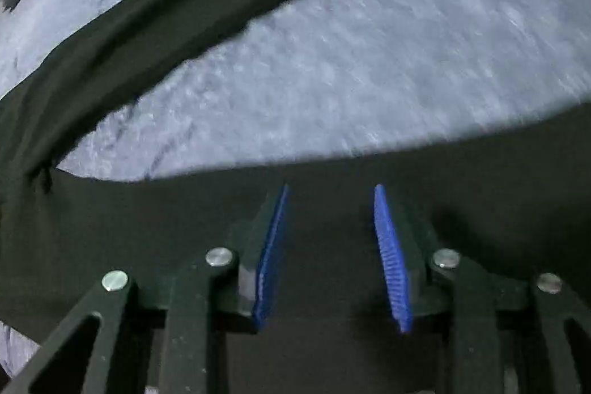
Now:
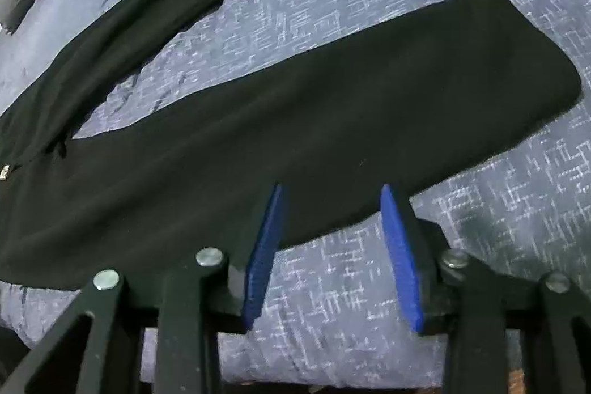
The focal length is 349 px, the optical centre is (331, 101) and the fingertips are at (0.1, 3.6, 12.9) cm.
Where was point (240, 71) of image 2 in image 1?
[272, 145]
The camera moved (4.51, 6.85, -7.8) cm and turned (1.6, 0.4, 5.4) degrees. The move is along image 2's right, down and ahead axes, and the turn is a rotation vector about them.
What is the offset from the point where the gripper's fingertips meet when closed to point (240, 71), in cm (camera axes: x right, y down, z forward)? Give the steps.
In image 1: (272, 145)
Lens distortion: small
Without the rotation = (272, 145) rotated by (-1.6, -0.4, -5.4) degrees = (274, 160)
Parallax in y = 160 - 71 = 89 px
Pixels from centre = 160 - 101 = 59 px
Depth = (focal length · move down - pixels from centre · move ahead) / parallax = (349 · 6.85 - 59 · (-7.8)) / 89 = (2390.65 - (-460.2)) / 89 = 2850.85 / 89 = 32.0 cm
Right of the camera ≈ -8.6 cm
Down from the camera ≈ -2.9 cm
From the fingertips = (right, down, depth) - fingertips = (-8.6, -2.9, 32.0) - (0.1, 3.6, 12.9) = (-8.7, -6.5, 19.1) cm
Between the fingers? no
